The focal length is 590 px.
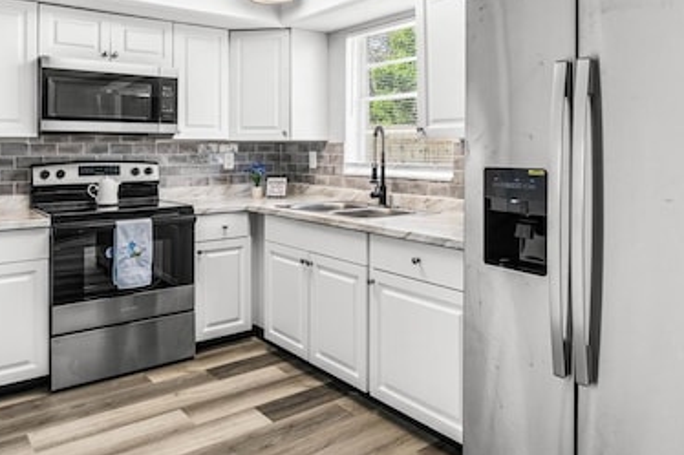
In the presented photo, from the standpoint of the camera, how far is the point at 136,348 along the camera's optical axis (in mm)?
3278

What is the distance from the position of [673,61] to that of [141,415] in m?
2.55

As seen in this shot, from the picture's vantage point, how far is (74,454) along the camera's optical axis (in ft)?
8.12

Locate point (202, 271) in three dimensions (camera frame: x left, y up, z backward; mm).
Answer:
(840, -254, -3573)

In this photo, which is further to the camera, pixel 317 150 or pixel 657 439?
pixel 317 150

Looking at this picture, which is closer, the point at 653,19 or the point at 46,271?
the point at 653,19

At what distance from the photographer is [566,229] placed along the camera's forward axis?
1.69 metres

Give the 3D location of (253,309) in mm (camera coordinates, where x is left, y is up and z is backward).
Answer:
(572, -516, -3863)

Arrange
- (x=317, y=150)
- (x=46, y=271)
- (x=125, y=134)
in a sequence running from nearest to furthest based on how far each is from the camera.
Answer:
(x=46, y=271), (x=125, y=134), (x=317, y=150)

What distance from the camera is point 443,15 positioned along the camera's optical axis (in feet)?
8.78

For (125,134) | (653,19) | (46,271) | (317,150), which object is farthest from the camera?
(317,150)

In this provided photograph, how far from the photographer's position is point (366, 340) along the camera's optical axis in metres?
2.88

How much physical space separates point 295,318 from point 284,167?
150 centimetres

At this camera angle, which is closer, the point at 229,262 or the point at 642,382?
the point at 642,382

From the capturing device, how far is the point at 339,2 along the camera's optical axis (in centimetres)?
325

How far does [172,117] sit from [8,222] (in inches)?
43.2

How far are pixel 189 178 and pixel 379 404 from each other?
6.76ft

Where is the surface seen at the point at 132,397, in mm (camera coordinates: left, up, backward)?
(1036, -828, -3000)

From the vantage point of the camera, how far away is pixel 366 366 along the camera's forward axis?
9.49ft

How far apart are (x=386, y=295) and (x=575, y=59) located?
1.39 metres

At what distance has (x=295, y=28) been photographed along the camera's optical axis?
3881 millimetres

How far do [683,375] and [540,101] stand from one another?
2.66ft

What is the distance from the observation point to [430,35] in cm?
274
